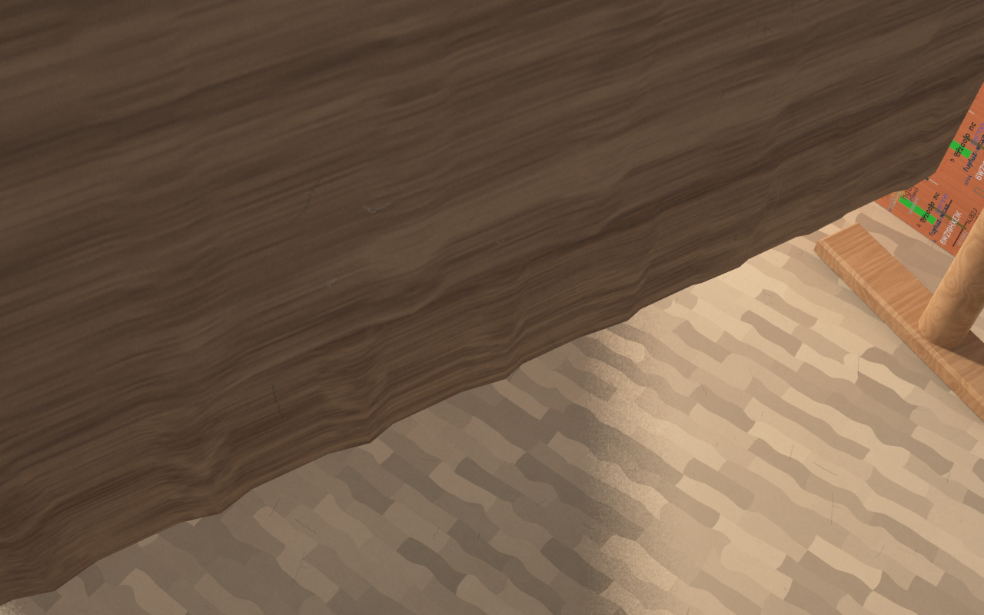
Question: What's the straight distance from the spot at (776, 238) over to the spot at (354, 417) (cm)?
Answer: 19 centimeters.

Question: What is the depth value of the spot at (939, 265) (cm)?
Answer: 62 centimeters.

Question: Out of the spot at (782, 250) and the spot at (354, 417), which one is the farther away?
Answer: The spot at (782, 250).

